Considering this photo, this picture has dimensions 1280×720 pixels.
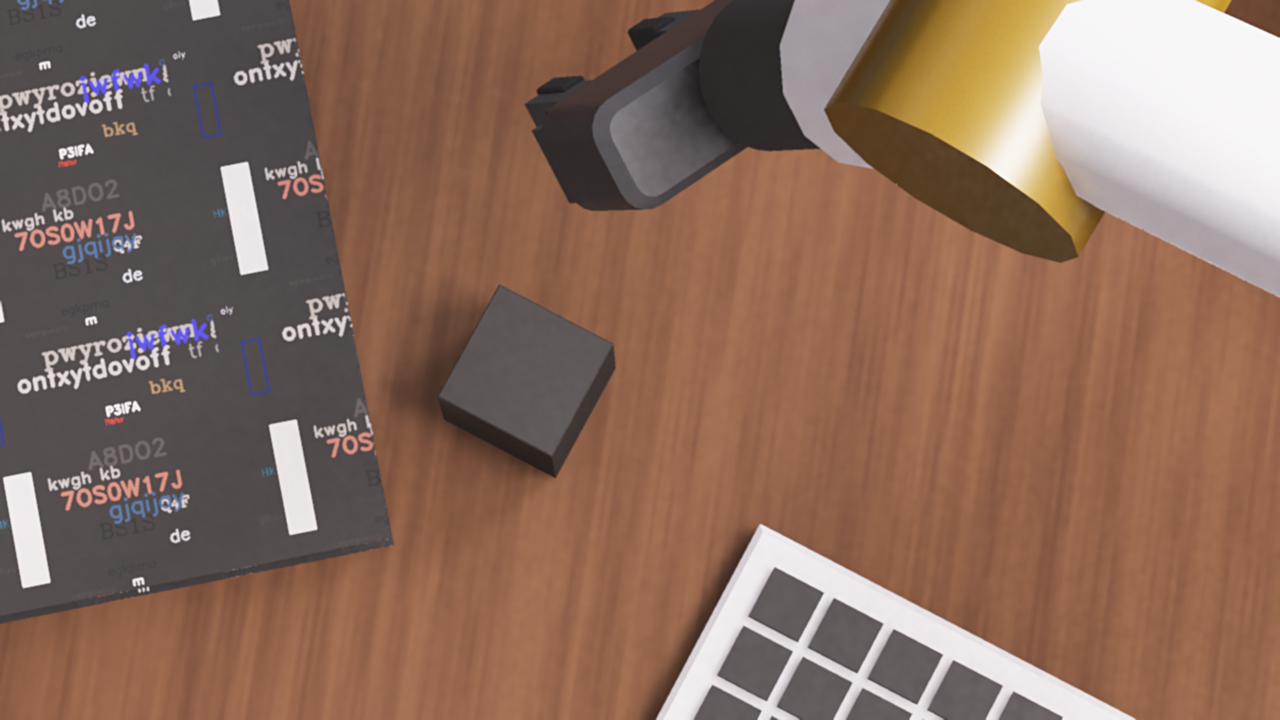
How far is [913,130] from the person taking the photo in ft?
3.564

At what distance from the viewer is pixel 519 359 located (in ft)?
4.482

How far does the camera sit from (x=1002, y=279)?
1.406m

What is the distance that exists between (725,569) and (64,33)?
0.813ft

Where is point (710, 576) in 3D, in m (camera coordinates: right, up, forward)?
(0.020, -0.062, 1.391)

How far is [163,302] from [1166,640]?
30.4 centimetres

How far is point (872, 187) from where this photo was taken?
4.633 feet

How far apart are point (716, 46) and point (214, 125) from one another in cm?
24.5

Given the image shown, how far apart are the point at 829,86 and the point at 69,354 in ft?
1.074

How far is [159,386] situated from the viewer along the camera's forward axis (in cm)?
139.0

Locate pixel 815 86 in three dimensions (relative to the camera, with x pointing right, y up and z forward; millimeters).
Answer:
(42, 65, 1154)

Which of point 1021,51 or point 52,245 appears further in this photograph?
point 52,245

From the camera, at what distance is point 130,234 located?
139.9 centimetres

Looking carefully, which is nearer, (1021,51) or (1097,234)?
(1021,51)

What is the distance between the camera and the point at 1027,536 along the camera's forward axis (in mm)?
1392

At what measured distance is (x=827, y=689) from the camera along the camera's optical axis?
1.367 m

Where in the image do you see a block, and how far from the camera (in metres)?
[527,381], 1.365 metres
